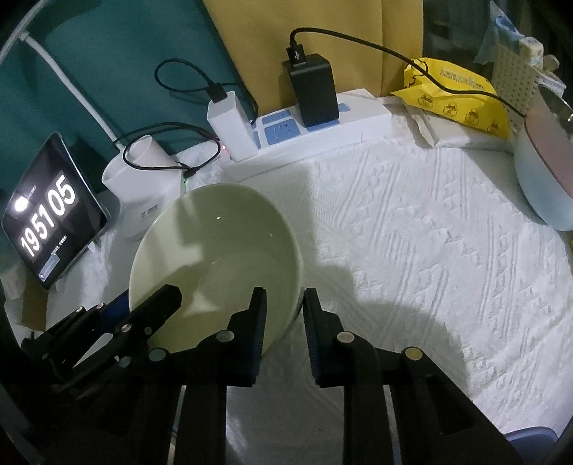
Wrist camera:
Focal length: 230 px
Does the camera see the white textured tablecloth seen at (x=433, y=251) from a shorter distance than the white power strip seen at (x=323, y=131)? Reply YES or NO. YES
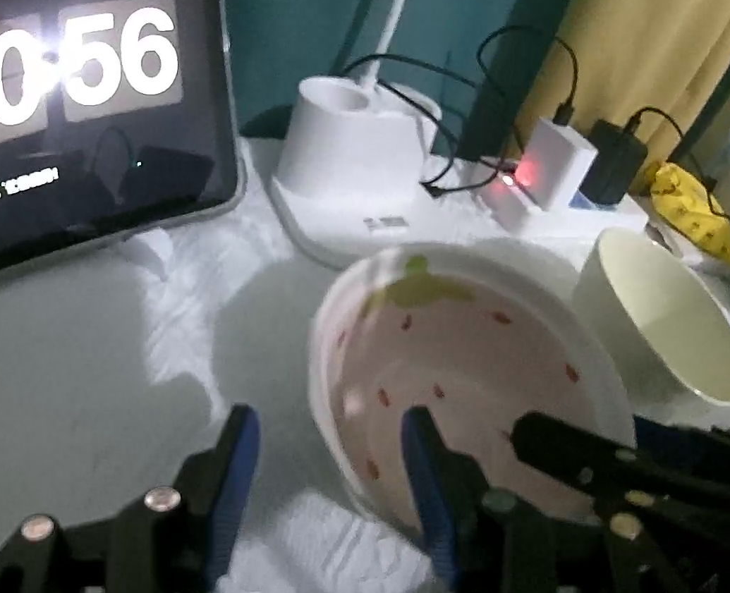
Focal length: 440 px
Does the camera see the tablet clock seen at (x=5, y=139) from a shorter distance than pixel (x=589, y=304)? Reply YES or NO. YES
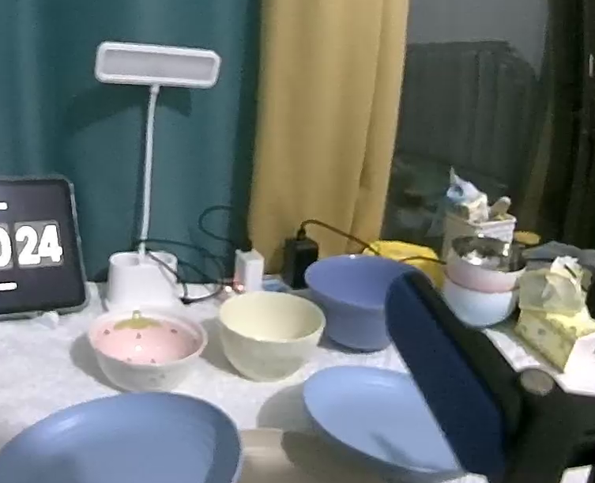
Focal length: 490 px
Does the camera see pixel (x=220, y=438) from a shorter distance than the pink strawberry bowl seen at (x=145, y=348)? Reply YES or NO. YES
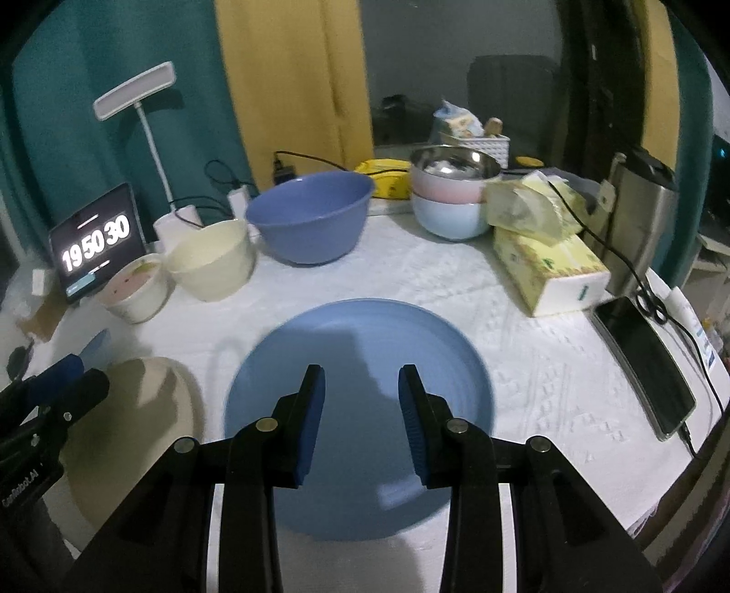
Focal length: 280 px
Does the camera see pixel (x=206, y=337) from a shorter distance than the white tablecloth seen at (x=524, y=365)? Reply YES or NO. NO
